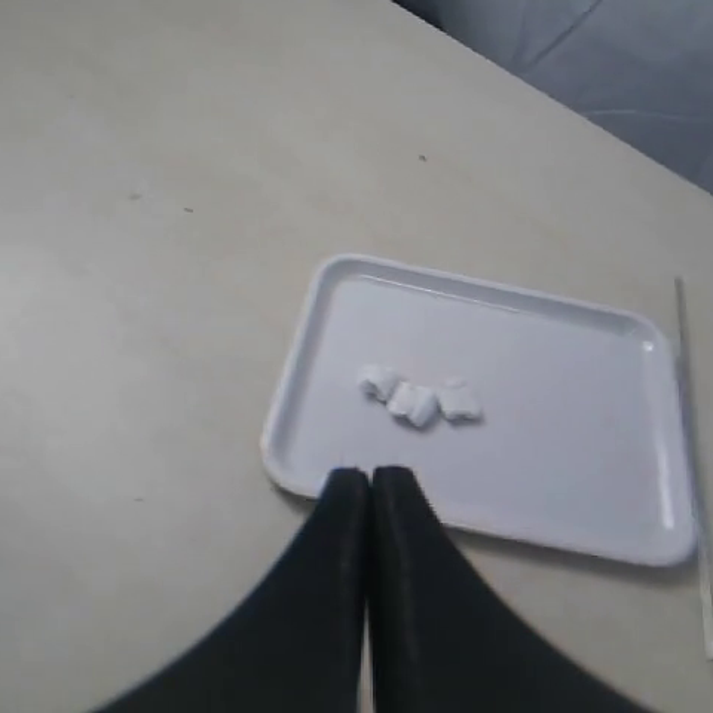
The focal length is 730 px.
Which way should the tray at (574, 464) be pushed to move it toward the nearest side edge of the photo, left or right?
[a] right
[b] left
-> a
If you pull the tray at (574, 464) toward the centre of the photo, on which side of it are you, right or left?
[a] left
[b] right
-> a
